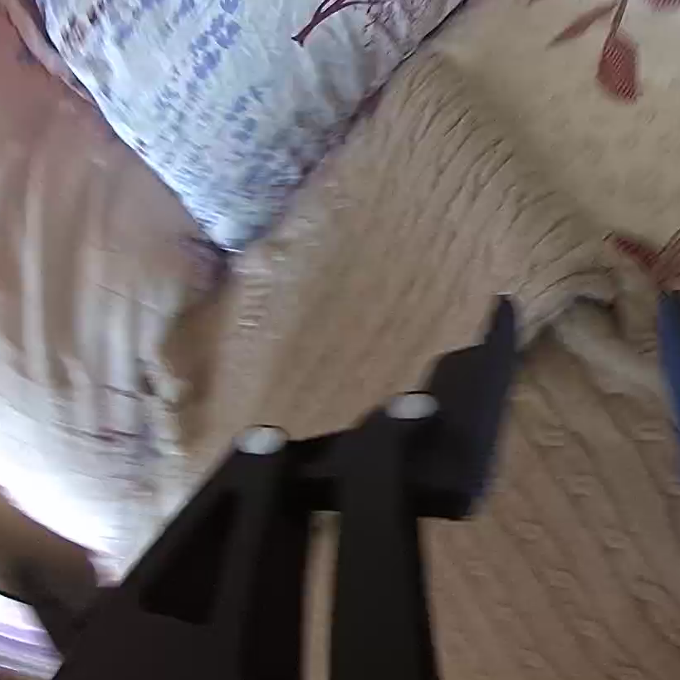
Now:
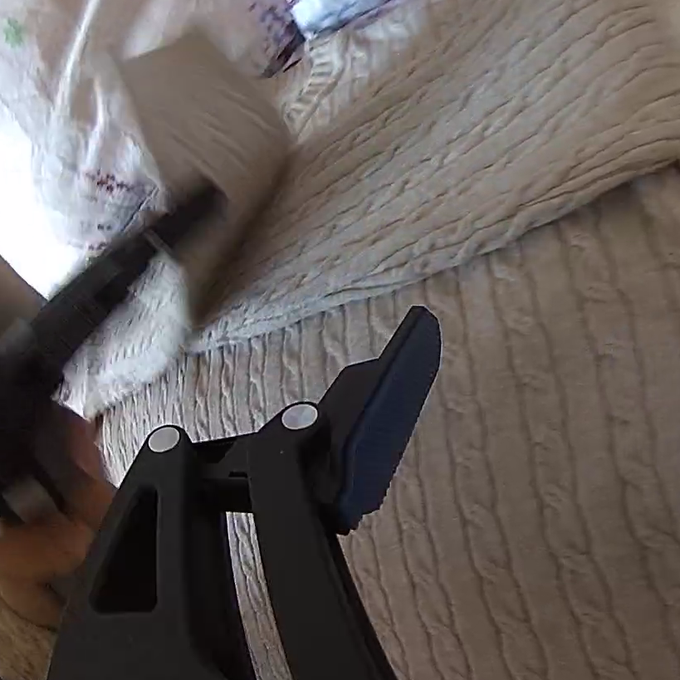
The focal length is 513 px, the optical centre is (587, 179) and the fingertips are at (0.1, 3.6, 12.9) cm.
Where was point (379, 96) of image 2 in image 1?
[309, 299]
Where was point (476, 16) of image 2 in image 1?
[363, 195]
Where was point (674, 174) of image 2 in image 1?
[582, 308]
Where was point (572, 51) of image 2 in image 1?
[453, 212]
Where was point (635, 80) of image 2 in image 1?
[515, 225]
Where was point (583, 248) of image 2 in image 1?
[526, 401]
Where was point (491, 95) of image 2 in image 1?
[399, 276]
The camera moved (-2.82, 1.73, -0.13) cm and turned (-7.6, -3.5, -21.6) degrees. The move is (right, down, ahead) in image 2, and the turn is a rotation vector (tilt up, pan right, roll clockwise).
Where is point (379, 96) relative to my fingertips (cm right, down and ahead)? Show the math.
Match in image 1: (309, 299)
Lens distortion: too large to triangulate
Depth ≈ 22.3 cm
Right of the camera ≈ -9.7 cm
Down from the camera ≈ -3.8 cm
From the fingertips = (right, down, depth) - fingertips = (-9.7, -3.8, 22.3) - (0.1, 3.6, 12.9) = (-9.8, -7.4, 9.4) cm
If I closed now, would that point be between the fingertips? no
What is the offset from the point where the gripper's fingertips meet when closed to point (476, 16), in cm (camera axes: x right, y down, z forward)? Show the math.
Match in image 1: (363, 195)
Lens distortion: too large to triangulate
Depth ≈ 21.9 cm
Right of the camera ≈ -5.0 cm
Down from the camera ≈ -7.3 cm
From the fingertips = (right, down, depth) - fingertips = (-5.0, -7.3, 21.9) - (0.1, 3.6, 12.9) = (-5.1, -10.9, 9.0) cm
If I closed now, would that point be between the fingertips? no
